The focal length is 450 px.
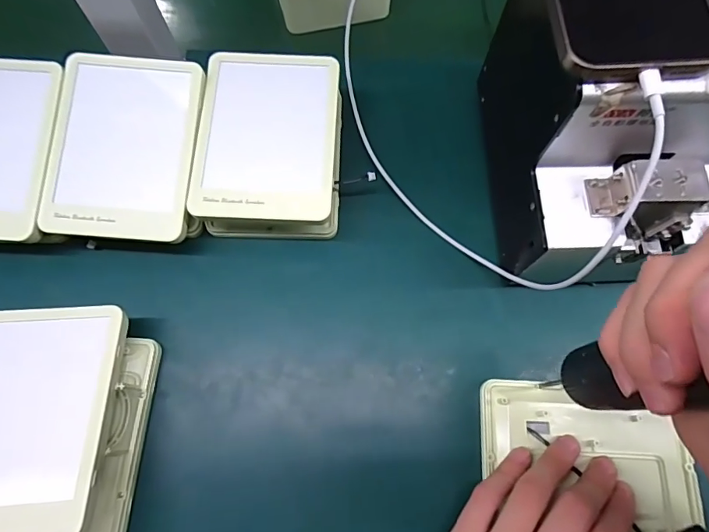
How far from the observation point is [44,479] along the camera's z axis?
32.1cm

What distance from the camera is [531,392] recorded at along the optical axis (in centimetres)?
29.9

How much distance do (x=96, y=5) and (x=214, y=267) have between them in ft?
0.648

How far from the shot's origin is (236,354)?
0.323 meters

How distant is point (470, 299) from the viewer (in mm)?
334

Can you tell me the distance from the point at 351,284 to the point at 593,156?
0.184 meters

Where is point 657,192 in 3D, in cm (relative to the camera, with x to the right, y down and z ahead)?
(17.0, -4.1, 24.9)

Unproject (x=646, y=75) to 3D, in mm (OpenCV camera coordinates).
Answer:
(139, -91, 212)

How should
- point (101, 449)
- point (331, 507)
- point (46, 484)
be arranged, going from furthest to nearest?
point (46, 484), point (331, 507), point (101, 449)

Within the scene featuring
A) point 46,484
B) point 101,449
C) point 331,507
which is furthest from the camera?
point 46,484

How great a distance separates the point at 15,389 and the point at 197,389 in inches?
4.71

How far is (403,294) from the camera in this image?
1.101ft

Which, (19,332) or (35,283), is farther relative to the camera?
(35,283)

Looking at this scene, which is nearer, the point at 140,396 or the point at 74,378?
the point at 140,396

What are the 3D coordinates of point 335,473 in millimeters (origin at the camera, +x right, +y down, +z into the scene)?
(-12, 138, 299)

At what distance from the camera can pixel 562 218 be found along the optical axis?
0.271 meters

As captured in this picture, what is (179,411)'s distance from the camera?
305 millimetres

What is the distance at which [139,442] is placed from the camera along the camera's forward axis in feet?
0.974

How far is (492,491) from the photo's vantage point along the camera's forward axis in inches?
10.31

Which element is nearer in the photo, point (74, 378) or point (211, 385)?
point (211, 385)

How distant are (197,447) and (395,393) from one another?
135mm

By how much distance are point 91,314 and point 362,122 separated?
0.240 metres

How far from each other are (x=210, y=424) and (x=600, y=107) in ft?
0.974
